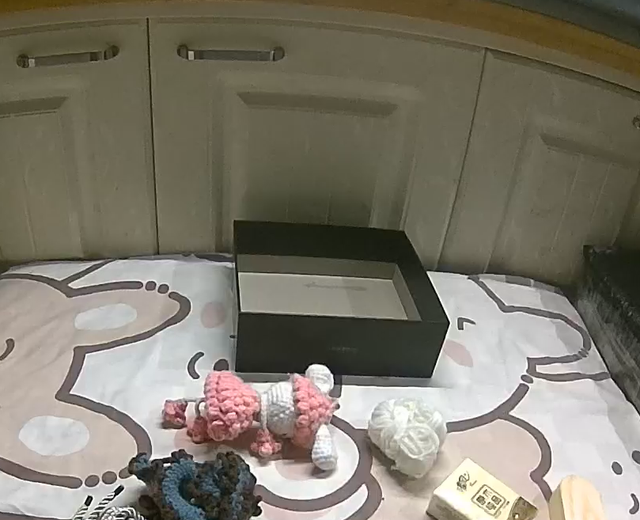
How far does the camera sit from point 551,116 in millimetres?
577

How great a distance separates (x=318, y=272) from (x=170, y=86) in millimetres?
238

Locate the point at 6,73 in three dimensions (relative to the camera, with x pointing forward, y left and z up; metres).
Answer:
(0.493, 0.290, 0.197)

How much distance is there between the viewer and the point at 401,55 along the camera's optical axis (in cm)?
52.7

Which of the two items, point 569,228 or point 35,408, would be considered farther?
point 569,228

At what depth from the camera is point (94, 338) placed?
0.51 metres

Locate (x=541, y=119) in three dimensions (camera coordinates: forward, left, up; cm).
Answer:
(57.7, -23.6, 15.5)

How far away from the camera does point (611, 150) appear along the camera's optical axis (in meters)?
0.61

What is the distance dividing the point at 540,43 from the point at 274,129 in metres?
0.28

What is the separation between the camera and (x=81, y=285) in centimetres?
57.7

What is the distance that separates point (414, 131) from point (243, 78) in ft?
0.57

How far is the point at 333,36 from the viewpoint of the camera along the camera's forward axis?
51.9 centimetres

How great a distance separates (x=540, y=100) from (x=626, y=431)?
0.34 metres

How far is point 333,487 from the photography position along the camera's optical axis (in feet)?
1.37

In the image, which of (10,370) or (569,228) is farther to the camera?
(569,228)

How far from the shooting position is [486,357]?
22.45 inches

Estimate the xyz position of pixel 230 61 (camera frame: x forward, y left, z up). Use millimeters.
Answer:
(534, 77, 192)

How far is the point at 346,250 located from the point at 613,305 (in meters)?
0.31

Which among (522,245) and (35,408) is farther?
(522,245)

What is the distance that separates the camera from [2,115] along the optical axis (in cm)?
51.6

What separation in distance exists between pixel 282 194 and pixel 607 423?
407 mm
